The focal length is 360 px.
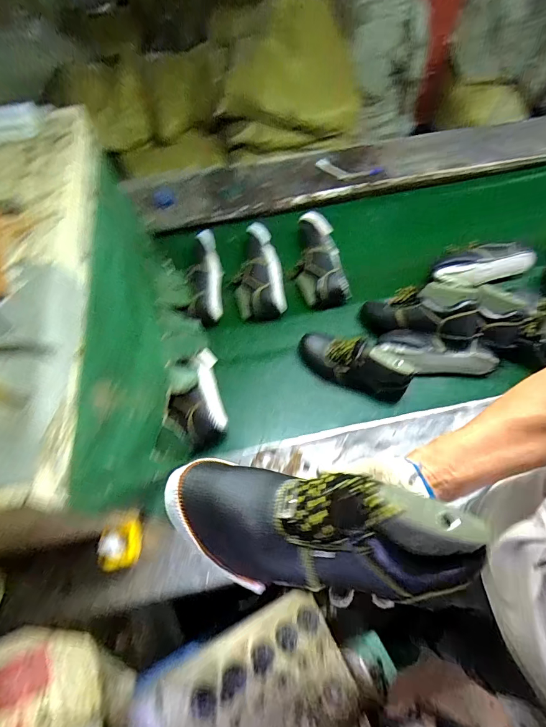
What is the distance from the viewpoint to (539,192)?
1.23m

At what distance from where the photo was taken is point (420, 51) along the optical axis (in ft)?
5.33

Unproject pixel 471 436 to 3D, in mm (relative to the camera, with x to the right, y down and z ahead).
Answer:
(235, 87, 424)

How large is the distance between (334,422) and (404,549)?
0.55 m

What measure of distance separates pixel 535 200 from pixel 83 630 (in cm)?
176.3

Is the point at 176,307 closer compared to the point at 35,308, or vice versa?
the point at 35,308

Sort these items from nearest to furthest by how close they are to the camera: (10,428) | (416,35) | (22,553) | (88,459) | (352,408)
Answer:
(10,428)
(88,459)
(22,553)
(352,408)
(416,35)

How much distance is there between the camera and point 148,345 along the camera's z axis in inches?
31.12

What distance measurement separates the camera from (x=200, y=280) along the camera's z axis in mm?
966

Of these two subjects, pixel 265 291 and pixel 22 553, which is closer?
pixel 22 553

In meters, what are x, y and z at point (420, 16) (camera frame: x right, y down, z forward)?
(0.620, -1.457, 1.501)

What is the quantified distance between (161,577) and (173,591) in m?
0.04

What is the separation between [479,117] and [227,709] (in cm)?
278.9

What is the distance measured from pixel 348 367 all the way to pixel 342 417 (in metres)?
0.13

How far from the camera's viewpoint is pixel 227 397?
0.89 metres

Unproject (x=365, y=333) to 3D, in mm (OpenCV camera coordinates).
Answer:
(244, -79, 939)

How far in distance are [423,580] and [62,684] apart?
684 millimetres

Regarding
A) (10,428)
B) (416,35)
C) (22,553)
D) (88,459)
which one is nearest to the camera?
(10,428)

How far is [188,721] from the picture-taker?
19.65 inches

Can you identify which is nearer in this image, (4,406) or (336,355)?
(4,406)

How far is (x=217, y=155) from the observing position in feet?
6.53

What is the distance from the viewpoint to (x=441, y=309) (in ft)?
2.64

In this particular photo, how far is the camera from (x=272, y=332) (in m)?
0.96
